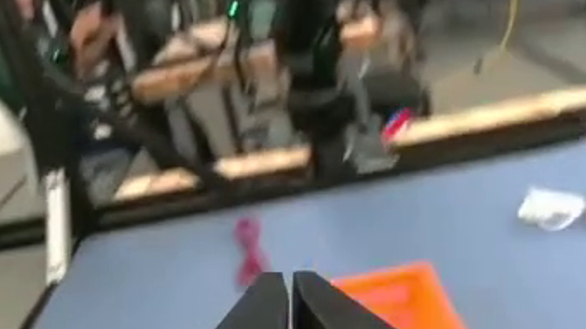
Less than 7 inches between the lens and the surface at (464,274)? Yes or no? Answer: no
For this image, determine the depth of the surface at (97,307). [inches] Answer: 18.7
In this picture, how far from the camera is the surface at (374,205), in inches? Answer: 20.4
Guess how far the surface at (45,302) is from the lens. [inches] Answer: 19.6
